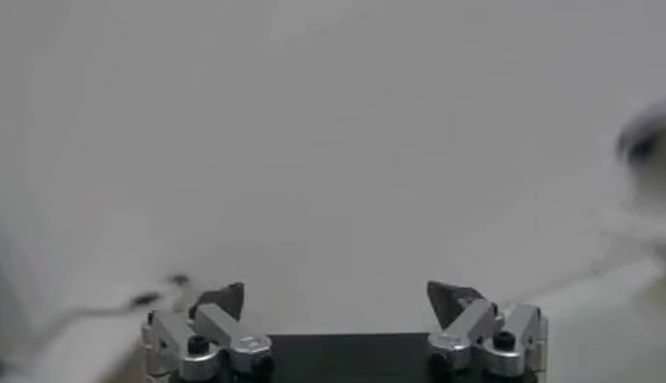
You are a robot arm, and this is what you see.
The estimated depth of pixel (582,124) from the camera is 63.9 cm.
As the crow flies, pixel (295,330) to pixel (42,190) is 43.8 cm.
The range from the camera to pixel (247,136) is 65.5 cm.
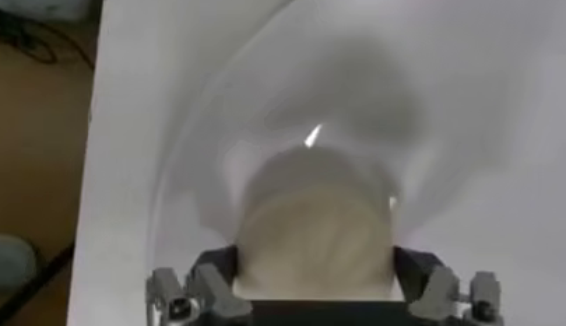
The estimated depth of pixel (301,192) from the camera is 23.2 cm.
As the crow flies, the bun located at (315,232) to pixel (454,225) is 7.7 cm.
The range from the camera to pixel (558,65) is 22.2 cm.
